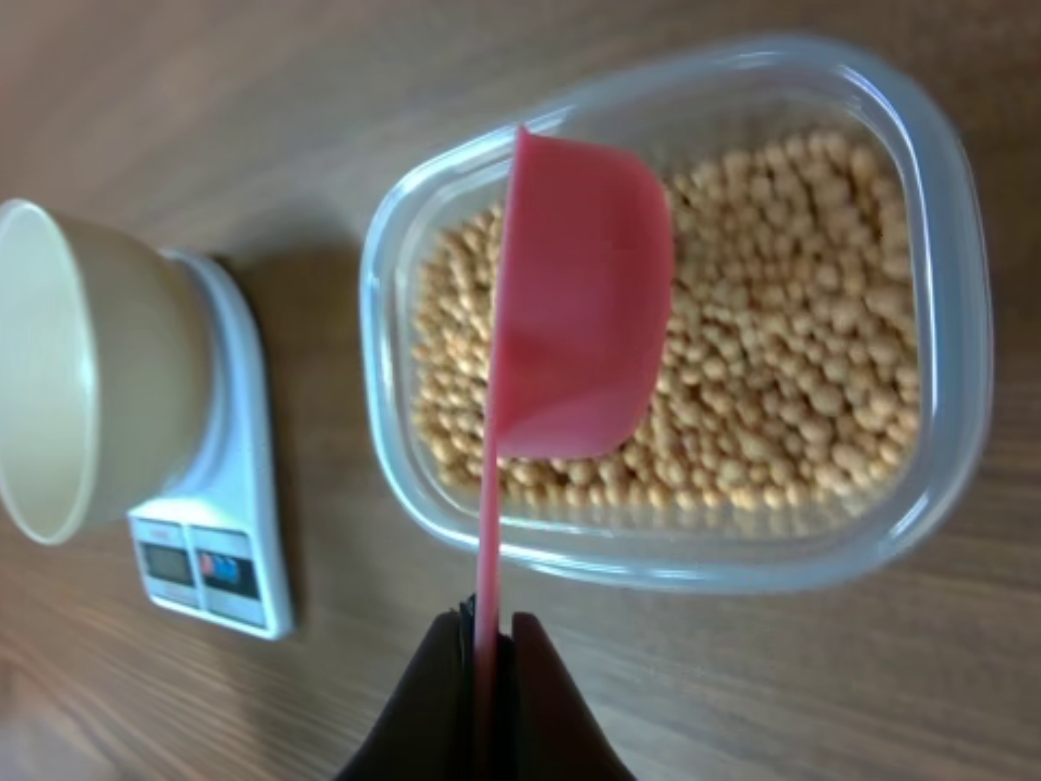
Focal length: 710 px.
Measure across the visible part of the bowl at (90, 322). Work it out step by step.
True size: about 13.6 cm
Opposite edges: (91, 224), (91, 523)
Size in the image = 523 - 224 = 299 px
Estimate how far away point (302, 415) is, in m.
0.37
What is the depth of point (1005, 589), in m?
0.18
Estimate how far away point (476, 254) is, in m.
0.21
